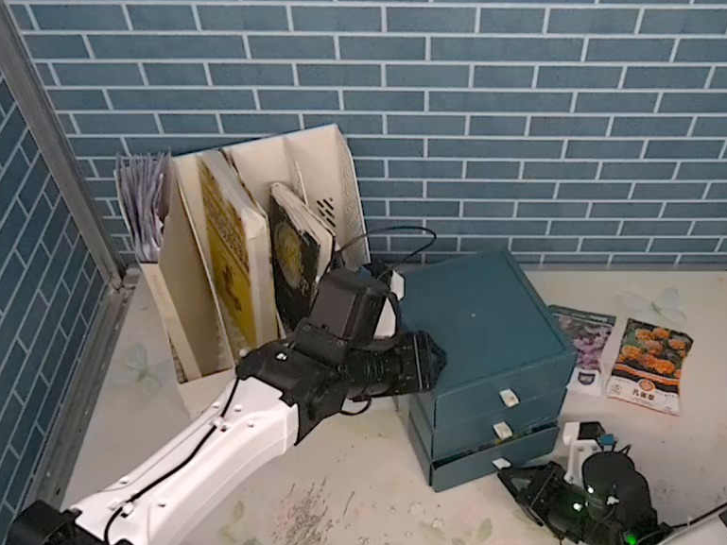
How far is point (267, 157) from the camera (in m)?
1.054
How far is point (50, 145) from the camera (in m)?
1.040
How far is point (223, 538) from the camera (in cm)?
92.0
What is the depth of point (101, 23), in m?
0.929
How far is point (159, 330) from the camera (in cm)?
90.2
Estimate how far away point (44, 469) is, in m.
1.040
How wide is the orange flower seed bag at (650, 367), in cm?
11.3
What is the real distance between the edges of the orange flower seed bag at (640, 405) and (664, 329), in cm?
15.4
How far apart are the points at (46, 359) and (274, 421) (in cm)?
67.8
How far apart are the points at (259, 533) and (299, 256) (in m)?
0.394
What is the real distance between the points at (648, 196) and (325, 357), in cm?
73.7
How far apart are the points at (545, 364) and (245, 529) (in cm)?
45.7
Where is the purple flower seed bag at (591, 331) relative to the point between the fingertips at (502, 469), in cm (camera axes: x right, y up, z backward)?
16.9, 18.7, -19.9
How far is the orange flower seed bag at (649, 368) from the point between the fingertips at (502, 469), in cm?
32.2
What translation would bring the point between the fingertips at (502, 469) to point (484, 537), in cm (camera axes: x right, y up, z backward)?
-2.5, -8.8, 1.3
